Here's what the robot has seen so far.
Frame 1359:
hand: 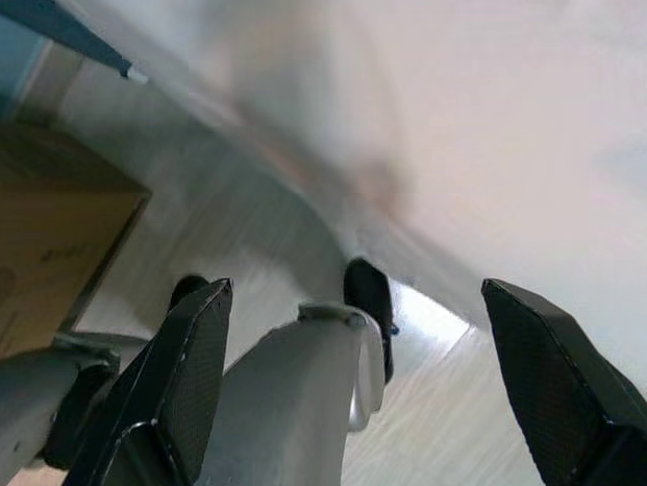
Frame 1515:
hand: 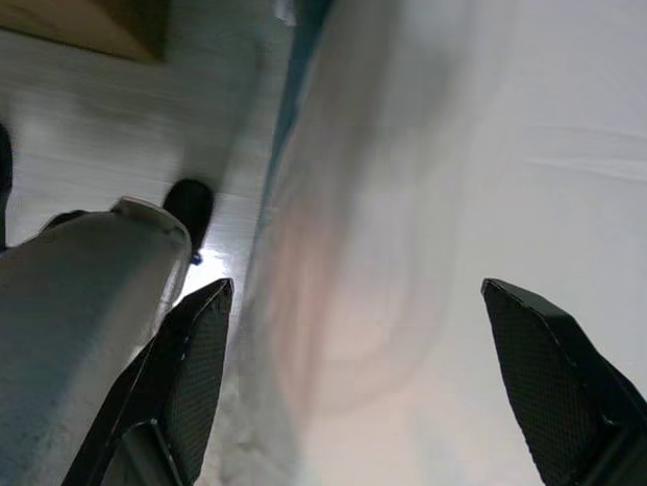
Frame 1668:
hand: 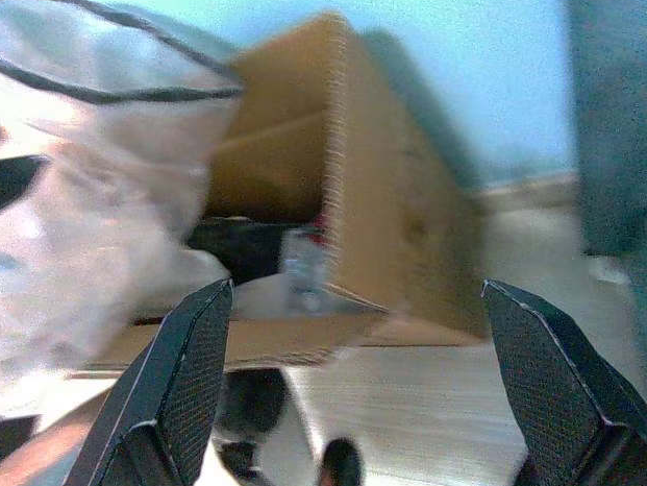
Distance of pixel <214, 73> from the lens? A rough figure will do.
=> Its depth is about 35 cm.
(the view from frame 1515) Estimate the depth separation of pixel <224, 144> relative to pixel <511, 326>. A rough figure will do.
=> 52 cm behind.
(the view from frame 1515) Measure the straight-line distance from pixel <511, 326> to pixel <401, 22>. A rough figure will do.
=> Close to 18 cm.
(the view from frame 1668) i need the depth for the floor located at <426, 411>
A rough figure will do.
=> It's about 63 cm away.
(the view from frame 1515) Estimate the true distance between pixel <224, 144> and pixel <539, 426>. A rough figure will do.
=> Close to 59 cm.
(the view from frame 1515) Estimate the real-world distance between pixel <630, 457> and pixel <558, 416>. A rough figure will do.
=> About 1 cm apart.
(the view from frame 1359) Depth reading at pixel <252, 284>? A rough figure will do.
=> Close to 69 cm.
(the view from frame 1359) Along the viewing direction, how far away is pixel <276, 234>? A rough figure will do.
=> The depth is 67 cm.
